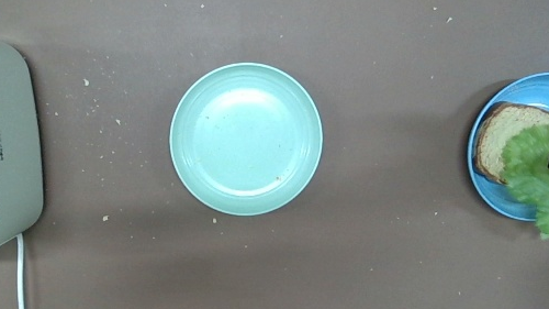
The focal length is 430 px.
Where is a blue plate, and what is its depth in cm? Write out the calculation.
Location: (246, 138)
Opposite edges: (170, 139), (322, 139)
Span in the image = 322 - 170 = 152 px
True span ~ 19.7 cm
Distance = focal length * true span / span in the image = 430 * 19.7 / 152 = 55.7 cm
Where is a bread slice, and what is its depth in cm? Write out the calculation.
Location: (506, 119)
Opposite edges: (476, 168), (536, 107)
Span in the image = sqrt((536 - 476)**2 + (168 - 107)**2) = 86 px
True span ~ 10.7 cm
Distance = focal length * true span / span in the image = 430 * 10.7 / 86 = 53.5 cm
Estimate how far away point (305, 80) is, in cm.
56.3
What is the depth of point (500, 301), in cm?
61.6
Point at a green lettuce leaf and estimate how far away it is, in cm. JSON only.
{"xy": [536, 185], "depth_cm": 53.2}
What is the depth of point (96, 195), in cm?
58.4
